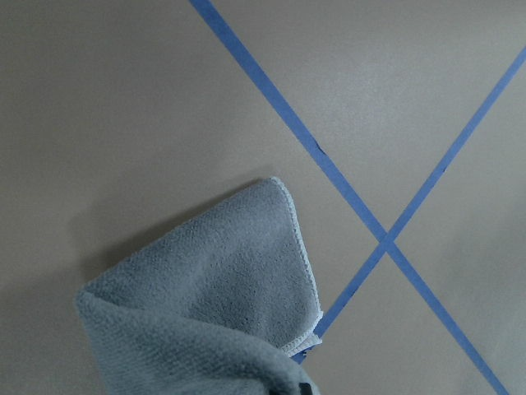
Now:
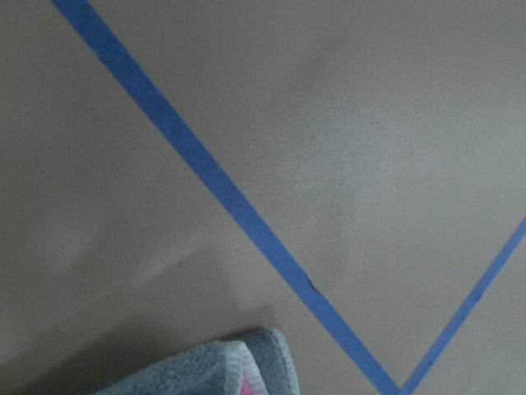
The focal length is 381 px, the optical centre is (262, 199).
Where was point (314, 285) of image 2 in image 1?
[320, 147]
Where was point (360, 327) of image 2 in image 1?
[355, 182]
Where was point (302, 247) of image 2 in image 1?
[310, 117]
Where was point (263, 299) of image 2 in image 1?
[285, 153]
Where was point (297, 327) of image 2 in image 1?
[309, 176]
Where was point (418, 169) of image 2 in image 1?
[391, 65]
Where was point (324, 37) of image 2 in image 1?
out of view
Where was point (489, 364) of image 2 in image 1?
[455, 224]
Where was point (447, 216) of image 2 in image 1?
[415, 103]
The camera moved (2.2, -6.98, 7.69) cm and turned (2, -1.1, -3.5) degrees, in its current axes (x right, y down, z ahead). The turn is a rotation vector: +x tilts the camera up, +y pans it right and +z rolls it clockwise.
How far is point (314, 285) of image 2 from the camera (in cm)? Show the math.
Same point in image 1: (320, 147)
Lens distortion: small
With the camera's turn undone = (320, 147) rotated by (-2, 1.1, 3.5) degrees = (330, 164)
Disparity in y = 164 − 285 = -121 px
Pixels from centre = 164 − 199 = -35 px
Depth = (focal length × move down − pixels from centre × move ahead) ÷ disparity = (381 × (-6.98) − (-35) × 7.69) ÷ (-121) = (-2659.38 − (-269.15)) ÷ (-121) = -2390.23 ÷ (-121) = 19.8 cm
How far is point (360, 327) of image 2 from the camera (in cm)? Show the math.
Same point in image 1: (355, 182)
Lens distortion: small
With the camera's turn undone = (355, 182) rotated by (-2, 1.1, 3.5) degrees = (363, 201)
Disparity in y = 201 − 327 = -126 px
Pixels from centre = 201 − 199 = 2 px
Depth = (focal length × move down − pixels from centre × move ahead) ÷ disparity = (381 × (-6.98) − 2 × 7.69) ÷ (-126) = (-2659.38 − 15.38) ÷ (-126) = -2674.76 ÷ (-126) = 21.2 cm
